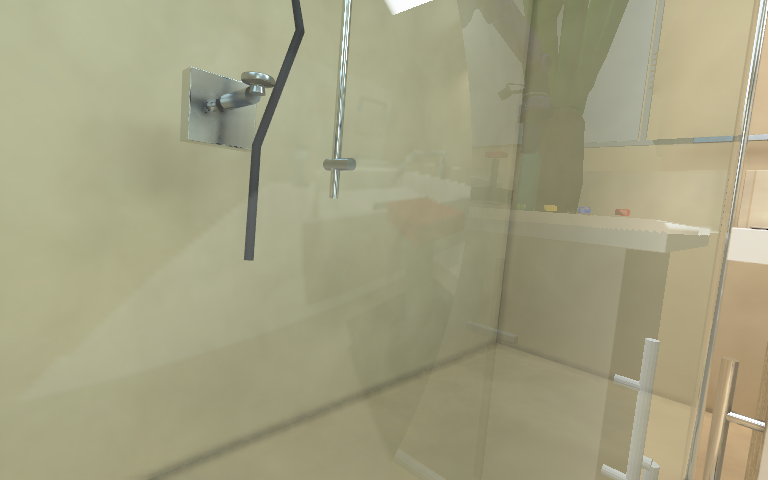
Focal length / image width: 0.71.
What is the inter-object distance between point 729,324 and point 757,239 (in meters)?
1.651

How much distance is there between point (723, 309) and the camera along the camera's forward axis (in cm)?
180.6

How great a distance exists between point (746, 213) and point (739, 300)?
97.2 centimetres

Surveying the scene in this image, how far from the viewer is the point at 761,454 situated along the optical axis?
631 millimetres

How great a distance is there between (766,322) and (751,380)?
0.269 meters

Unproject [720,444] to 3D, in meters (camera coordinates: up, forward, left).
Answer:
(-0.363, 0.695, -0.597)

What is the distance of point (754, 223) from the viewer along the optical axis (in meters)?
1.075

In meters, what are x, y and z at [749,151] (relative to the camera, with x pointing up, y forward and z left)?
(0.394, 1.742, -1.625)

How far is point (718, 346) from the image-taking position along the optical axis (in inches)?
71.60

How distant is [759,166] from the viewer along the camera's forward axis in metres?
1.720

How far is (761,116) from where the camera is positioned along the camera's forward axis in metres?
1.715

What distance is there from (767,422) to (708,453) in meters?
0.129

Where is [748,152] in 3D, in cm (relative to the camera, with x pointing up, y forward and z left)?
(39.0, 174.4, -162.3)

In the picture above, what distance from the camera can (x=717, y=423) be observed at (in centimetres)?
69.8

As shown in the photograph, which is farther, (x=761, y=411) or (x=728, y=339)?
(x=728, y=339)

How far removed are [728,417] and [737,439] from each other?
1367 mm

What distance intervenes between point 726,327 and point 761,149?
2.645 feet

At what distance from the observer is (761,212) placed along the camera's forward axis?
1065 millimetres

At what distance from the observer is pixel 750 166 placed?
1740mm
